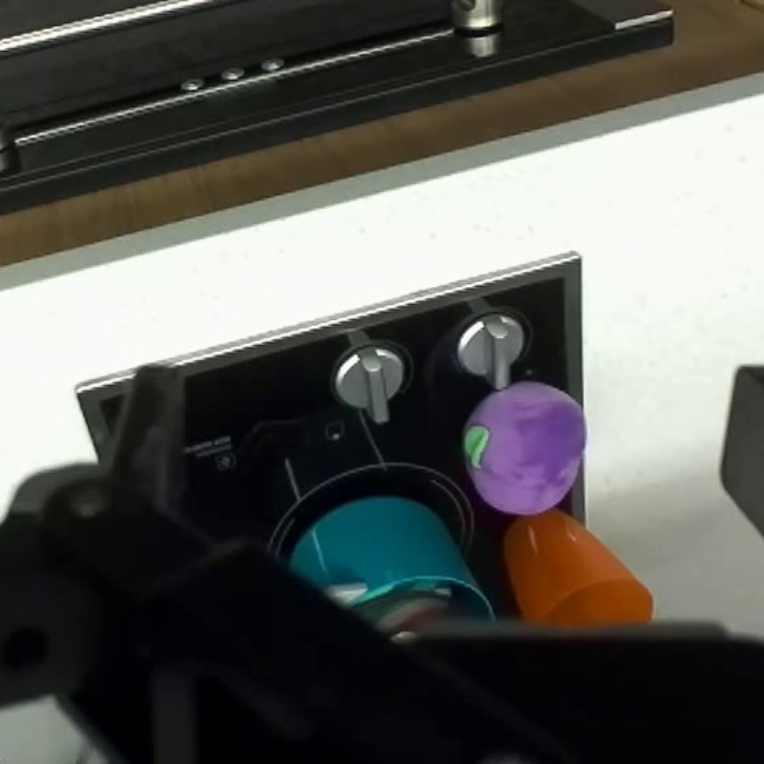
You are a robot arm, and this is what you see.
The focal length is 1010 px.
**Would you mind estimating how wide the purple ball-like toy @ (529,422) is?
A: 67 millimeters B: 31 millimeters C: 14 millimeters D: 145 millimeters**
A

